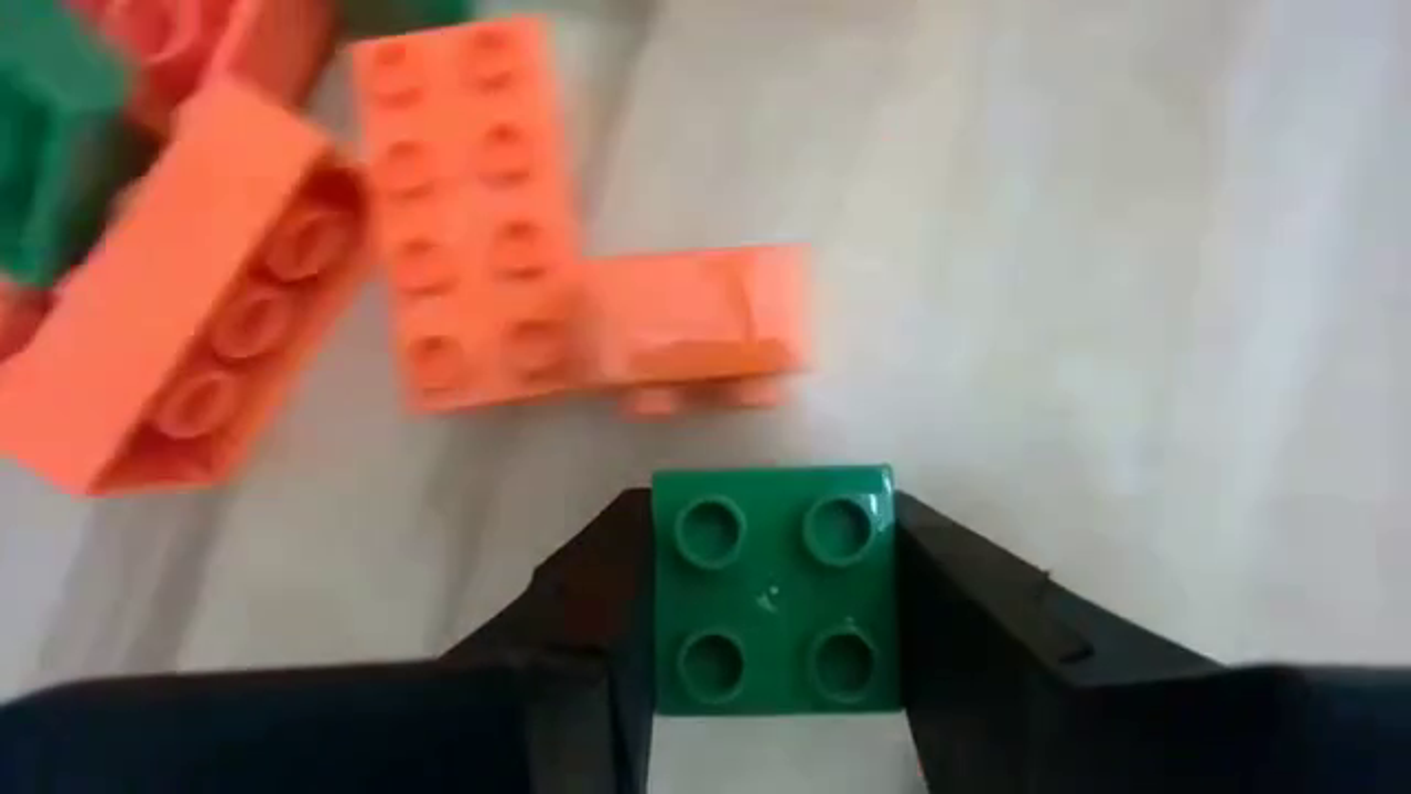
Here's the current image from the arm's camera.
<question>Name the side of the orange block @ (148, 378) where the orange brick @ (697, 309) is, right or left.</question>
<answer>right</answer>
<question>Does moving the green two-by-three block @ (76, 153) a short way to the right in the image take it farther from the orange brick @ (697, 309)?</question>
<answer>no</answer>
<question>A scanner reads this picture one horizontal line at a time, beginning with the bottom line. Which of the green square block @ (777, 550) or the green two-by-three block @ (76, 153) does it reach first?</question>
<answer>the green square block</answer>
<question>Imagine arms parked at each side of the frame. Which arm, left or right, would need to stretch less to reach the green two-by-three block @ (76, 153)?</question>
<answer>left</answer>
<question>Which side border of the image, left or right, has less space between it and the orange block @ (148, 378)?</question>
<answer>left</answer>
